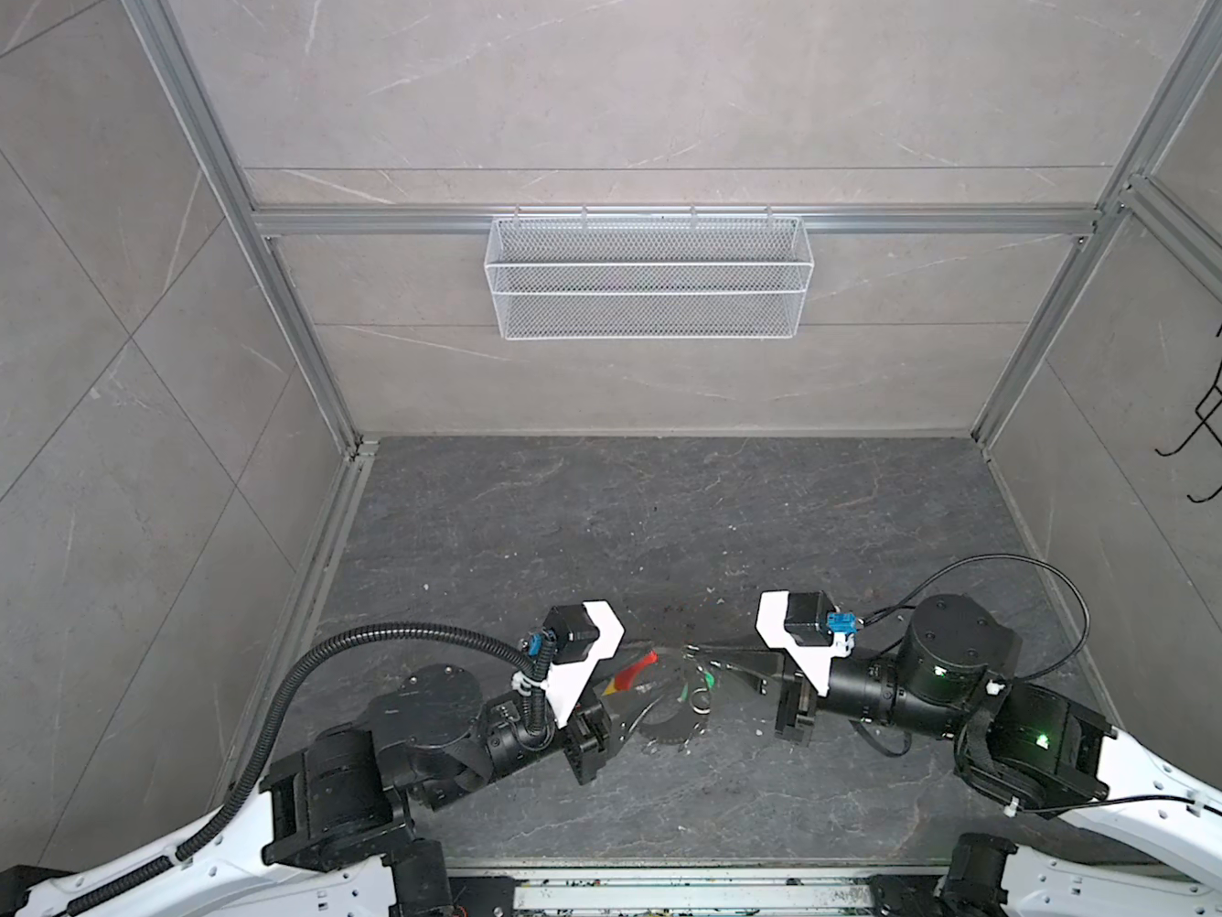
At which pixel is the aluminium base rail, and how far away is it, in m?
(556, 909), 0.765 m
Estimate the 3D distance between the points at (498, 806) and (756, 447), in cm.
72.6
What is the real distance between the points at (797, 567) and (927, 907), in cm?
46.7
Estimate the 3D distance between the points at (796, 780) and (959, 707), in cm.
41.6
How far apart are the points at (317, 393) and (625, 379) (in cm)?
53.0
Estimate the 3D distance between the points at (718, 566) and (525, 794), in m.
0.434
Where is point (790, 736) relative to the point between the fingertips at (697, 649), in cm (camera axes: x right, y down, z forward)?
7.0, 6.0, -3.6
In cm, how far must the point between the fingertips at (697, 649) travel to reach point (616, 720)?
10.6
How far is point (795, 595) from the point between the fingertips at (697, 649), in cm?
12.8
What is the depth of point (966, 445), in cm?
125.4
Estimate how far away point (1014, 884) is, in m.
0.628
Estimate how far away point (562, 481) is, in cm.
116.9
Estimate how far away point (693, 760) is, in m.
0.864
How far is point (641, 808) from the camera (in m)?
0.827
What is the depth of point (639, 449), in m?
1.213
